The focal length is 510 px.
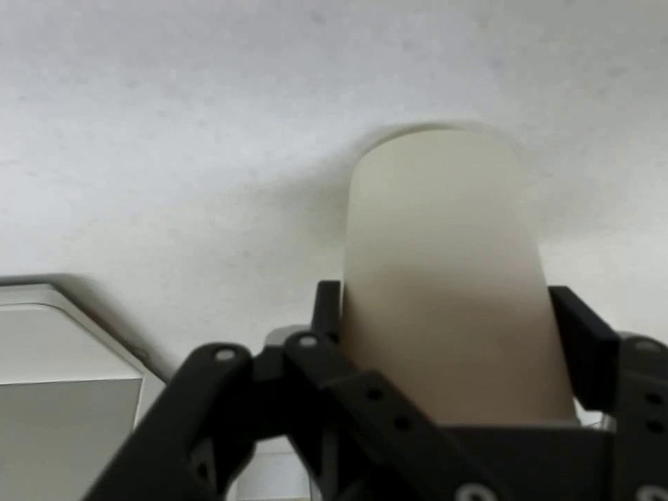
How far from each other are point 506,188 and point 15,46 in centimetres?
14.3

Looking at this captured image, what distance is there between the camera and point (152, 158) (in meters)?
0.182

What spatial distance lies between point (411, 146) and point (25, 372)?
26.2cm

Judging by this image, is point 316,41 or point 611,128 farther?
point 611,128

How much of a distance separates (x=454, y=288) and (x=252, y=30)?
3.46 inches

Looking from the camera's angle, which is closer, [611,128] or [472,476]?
[472,476]

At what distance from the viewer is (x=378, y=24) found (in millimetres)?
138

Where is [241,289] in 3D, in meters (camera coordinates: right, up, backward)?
(-0.047, -0.020, -0.263)

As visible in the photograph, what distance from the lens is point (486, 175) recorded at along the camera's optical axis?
148mm

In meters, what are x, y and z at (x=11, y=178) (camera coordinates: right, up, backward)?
(-0.117, 0.026, -0.190)

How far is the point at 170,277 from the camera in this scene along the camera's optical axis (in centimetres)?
25.2

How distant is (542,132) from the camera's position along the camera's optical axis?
0.171 m

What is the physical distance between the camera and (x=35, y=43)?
143 millimetres

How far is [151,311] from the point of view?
0.282m

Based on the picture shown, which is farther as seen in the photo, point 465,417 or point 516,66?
point 516,66

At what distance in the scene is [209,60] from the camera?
0.485 ft

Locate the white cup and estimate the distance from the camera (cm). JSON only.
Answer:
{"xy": [446, 243], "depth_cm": 13.3}
